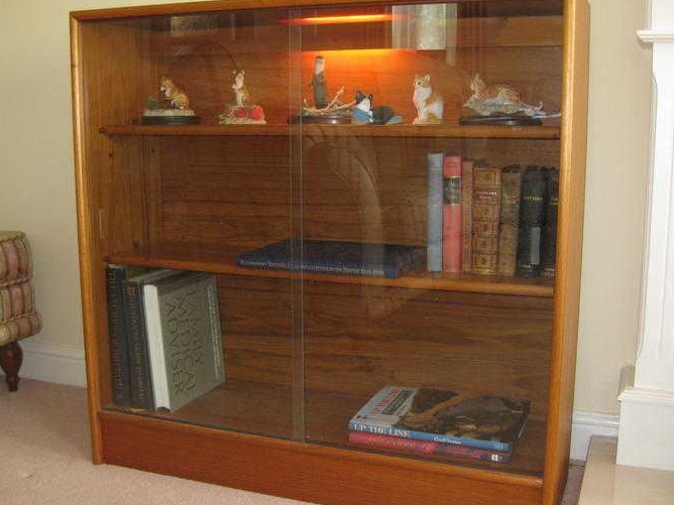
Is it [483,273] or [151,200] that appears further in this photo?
[151,200]

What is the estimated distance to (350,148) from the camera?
1.85 metres

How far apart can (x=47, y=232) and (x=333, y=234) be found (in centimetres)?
136

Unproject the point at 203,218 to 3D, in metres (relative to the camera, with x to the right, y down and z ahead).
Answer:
(-0.35, -0.09, 2.13)

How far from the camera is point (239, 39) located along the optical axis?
1.92 m

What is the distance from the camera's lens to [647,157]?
2.01 m

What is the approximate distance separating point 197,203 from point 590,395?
1.14 meters

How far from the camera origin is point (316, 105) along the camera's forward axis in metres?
1.86

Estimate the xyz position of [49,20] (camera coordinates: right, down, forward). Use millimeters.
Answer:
(-933, -754, 2691)

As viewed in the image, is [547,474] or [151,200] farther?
[151,200]

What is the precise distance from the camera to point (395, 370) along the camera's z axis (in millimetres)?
1933

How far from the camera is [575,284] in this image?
187 cm

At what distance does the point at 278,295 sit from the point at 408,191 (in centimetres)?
42

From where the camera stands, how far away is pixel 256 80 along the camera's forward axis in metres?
1.92

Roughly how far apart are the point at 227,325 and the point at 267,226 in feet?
1.03

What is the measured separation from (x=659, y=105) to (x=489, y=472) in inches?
35.2

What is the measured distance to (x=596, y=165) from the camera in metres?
2.05

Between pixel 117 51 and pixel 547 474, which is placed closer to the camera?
pixel 547 474

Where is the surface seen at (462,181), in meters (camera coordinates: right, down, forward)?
(0.27, -0.15, 1.78)

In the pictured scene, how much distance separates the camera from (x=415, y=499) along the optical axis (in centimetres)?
186

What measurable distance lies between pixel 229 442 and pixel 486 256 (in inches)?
30.8
